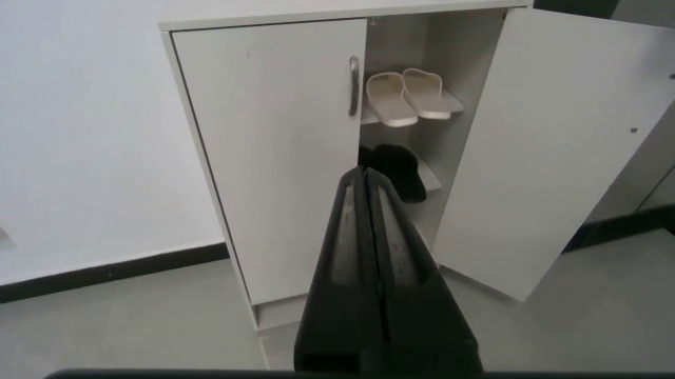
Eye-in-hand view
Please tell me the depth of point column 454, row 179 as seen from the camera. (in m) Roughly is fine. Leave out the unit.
0.80
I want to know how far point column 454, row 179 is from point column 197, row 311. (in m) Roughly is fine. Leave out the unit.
0.84
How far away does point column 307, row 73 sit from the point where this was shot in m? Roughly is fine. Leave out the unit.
0.53
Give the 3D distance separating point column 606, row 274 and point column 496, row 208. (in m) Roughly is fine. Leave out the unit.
0.75
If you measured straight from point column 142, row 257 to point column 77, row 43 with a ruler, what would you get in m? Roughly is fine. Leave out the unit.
0.65
